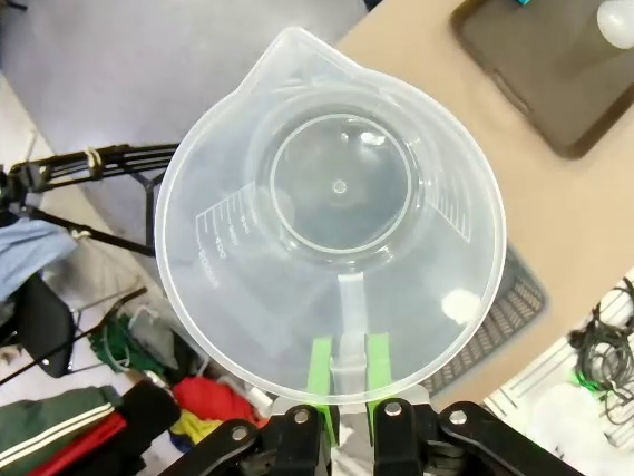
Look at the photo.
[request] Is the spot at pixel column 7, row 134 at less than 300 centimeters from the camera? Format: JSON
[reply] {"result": true}
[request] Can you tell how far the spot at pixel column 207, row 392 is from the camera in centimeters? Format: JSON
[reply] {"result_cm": 158}
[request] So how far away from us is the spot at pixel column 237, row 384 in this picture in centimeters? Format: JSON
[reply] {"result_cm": 161}
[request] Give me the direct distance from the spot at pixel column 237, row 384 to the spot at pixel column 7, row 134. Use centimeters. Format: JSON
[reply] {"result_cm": 194}
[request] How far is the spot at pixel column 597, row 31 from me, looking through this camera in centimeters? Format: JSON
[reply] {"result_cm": 48}
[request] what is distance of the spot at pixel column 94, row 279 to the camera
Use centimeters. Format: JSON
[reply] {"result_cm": 185}
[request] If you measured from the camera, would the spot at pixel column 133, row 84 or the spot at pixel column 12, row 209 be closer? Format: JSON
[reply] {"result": "spot at pixel column 12, row 209"}
